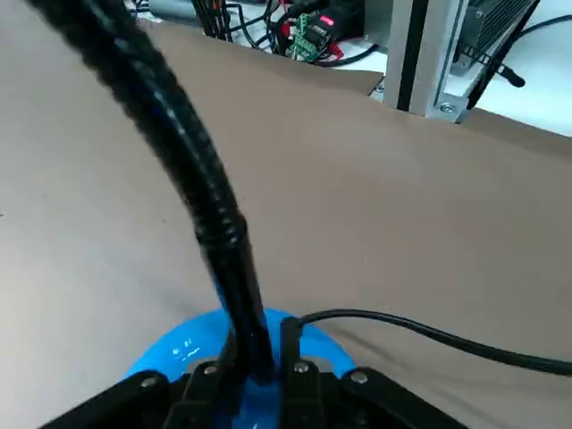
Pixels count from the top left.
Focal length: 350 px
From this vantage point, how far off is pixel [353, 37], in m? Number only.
0.405
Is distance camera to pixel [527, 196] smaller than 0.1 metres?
No
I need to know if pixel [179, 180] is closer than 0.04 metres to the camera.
No
